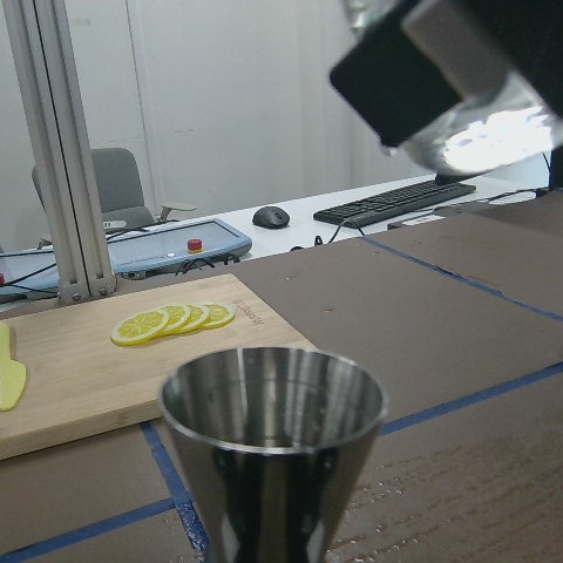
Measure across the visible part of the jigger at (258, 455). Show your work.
True span ≈ 3.8 cm
Edge pixels: (178, 455), (366, 455)
Span in pixels = 366 - 178 = 188 px
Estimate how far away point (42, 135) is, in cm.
58.8
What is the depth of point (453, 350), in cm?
48.2
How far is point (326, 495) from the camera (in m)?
0.106
